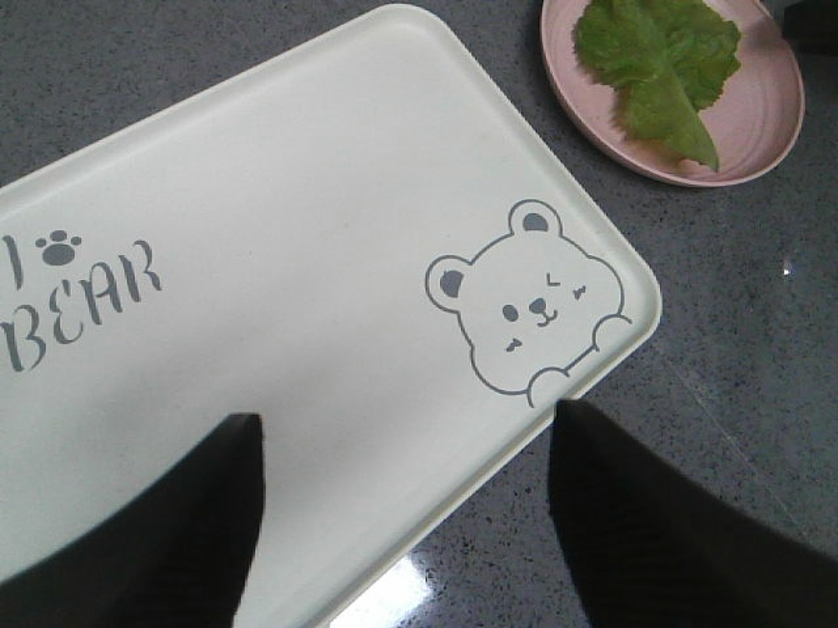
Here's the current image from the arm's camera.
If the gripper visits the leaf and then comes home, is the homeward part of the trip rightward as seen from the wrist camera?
no
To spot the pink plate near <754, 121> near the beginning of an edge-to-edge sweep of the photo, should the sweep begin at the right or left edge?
right
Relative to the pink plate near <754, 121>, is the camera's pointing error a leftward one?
yes
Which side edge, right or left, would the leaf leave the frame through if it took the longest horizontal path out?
left
